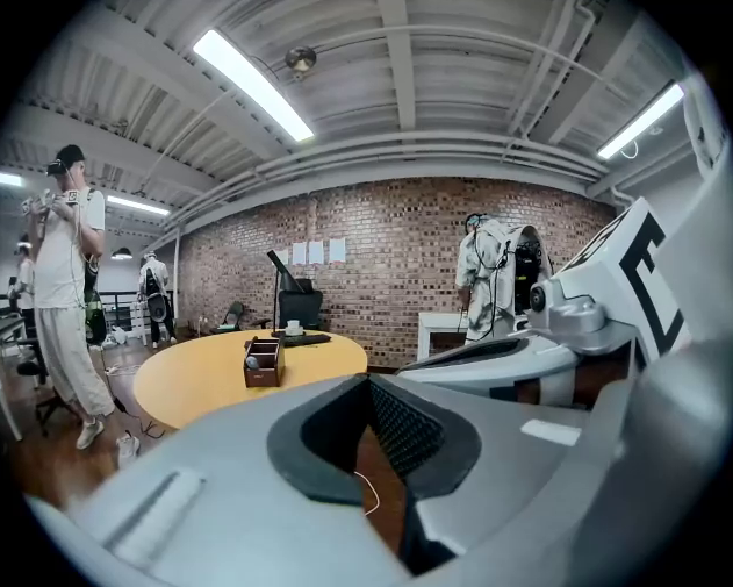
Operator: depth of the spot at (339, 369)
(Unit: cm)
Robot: Maybe 61.0 cm.
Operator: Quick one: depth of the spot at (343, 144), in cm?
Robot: 153.9 cm, roughly.
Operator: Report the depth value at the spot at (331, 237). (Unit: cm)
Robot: 213.6 cm from the camera.
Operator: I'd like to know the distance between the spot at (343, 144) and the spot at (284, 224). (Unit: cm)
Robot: About 136.1 cm, straight-line.
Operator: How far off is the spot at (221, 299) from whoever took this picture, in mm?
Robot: About 2672 mm from the camera.
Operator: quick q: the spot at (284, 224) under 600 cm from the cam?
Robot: Yep.
